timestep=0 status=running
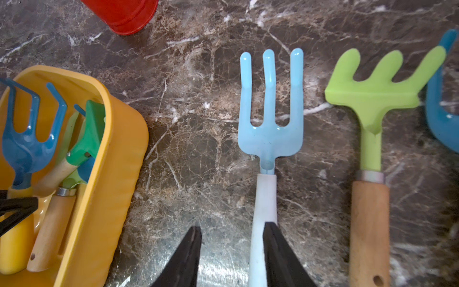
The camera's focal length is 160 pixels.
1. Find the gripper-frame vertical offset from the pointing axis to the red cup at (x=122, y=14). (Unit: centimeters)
Up by 13.6 cm.
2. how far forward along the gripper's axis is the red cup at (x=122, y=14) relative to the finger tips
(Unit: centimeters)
19.9 cm.
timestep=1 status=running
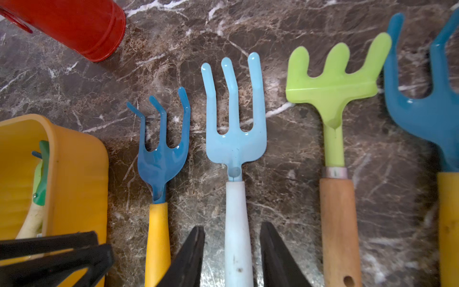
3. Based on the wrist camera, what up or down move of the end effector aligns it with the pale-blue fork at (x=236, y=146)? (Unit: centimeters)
Up by 1.4 cm.
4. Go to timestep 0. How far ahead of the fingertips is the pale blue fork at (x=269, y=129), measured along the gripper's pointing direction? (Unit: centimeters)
9.0 cm.
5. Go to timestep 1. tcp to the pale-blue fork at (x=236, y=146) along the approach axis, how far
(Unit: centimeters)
8.0 cm.
